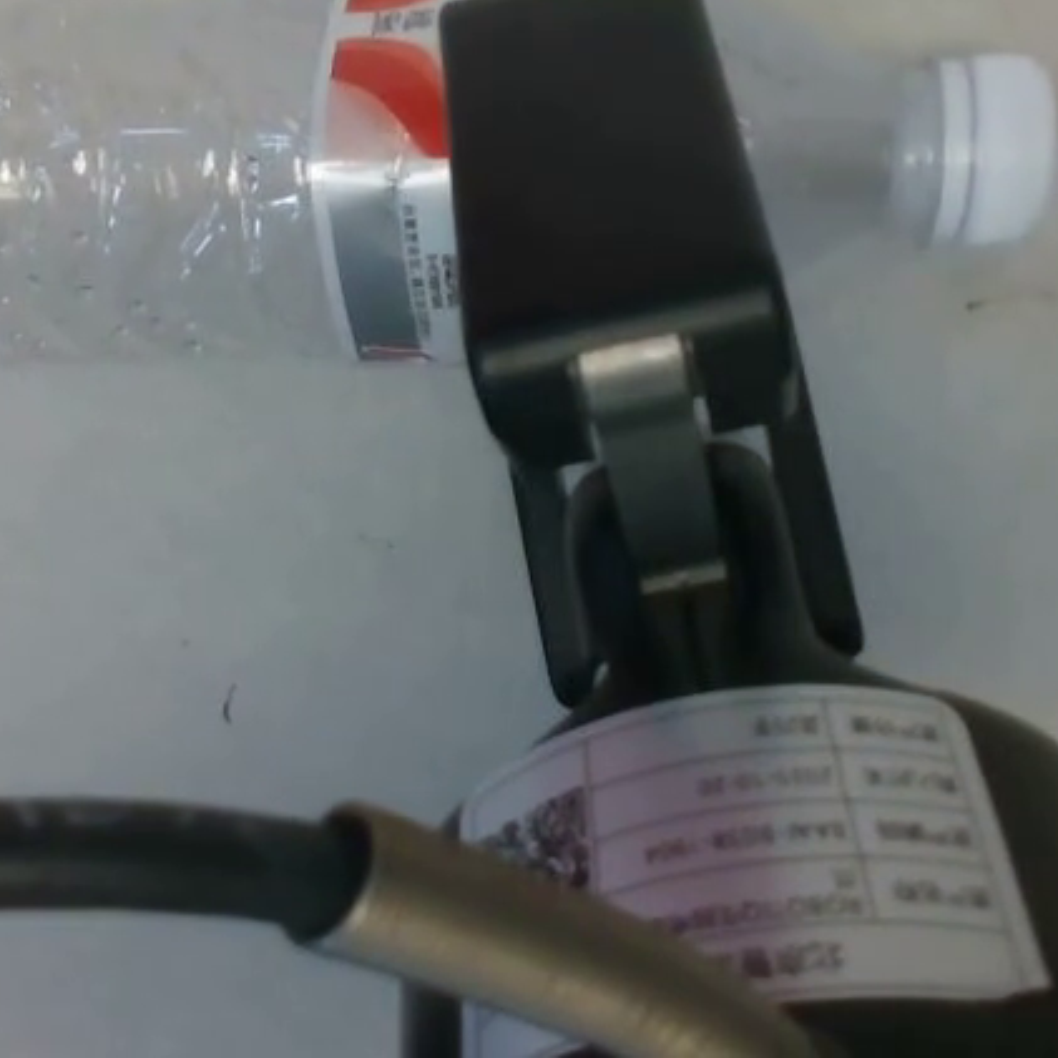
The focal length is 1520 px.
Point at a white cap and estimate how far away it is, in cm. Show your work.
Position in the image: (996, 91)
Opposite edges: (994, 243), (997, 54)
Span in pixels = √((997 − 994)² + (243 − 54)²) = 189 px
Actual span ≈ 3.2 cm
Depth = focal length × actual span ÷ span in pixels = 1520 × 3.2 ÷ 189 = 25.7 cm
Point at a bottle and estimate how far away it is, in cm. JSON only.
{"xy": [131, 172], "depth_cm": 26.3}
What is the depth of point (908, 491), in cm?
36.0
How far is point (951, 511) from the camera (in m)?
0.362
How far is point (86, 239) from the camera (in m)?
0.268
